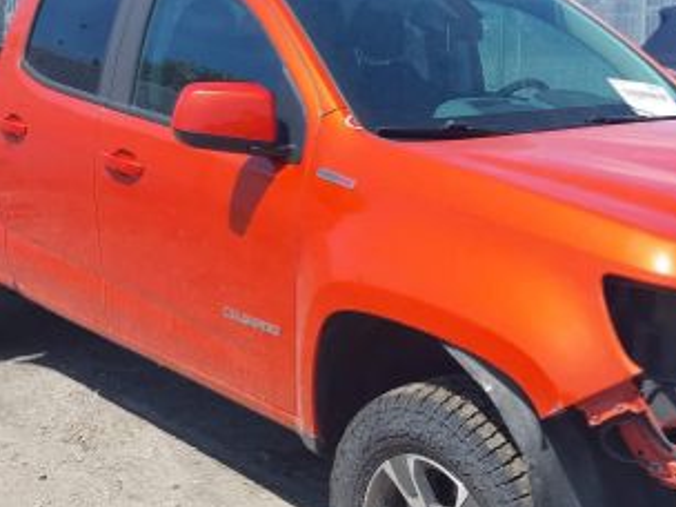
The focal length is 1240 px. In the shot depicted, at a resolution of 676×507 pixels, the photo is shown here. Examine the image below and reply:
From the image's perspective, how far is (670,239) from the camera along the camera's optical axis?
265cm

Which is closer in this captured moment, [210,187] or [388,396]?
[388,396]

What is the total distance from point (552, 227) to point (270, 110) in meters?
1.05

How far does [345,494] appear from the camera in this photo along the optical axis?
347 cm

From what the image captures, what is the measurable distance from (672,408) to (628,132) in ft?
3.93

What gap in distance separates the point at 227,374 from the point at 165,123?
0.87 meters

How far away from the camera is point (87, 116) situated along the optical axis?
4.51 metres

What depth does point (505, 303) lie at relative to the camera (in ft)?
9.45

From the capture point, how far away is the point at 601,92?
4.11 m

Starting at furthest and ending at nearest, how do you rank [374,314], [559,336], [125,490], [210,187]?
[125,490]
[210,187]
[374,314]
[559,336]

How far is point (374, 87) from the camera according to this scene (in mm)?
3674

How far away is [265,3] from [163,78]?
0.55 metres

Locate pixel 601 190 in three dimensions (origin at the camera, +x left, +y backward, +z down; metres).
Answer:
(-0.64, -2.97, -0.15)

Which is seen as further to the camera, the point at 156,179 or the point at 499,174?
the point at 156,179

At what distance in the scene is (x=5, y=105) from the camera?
198 inches

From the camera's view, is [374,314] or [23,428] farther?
[23,428]

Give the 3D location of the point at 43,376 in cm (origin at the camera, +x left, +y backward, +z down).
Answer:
(136, -581, 57)

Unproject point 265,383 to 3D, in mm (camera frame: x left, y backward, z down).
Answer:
(220, -3810, 400)

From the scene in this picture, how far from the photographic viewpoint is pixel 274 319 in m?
3.69

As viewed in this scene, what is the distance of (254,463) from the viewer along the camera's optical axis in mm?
4782

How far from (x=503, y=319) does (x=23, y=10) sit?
3.07m

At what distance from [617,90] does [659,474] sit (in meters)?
1.80

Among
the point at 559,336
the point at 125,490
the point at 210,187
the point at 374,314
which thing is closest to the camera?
the point at 559,336
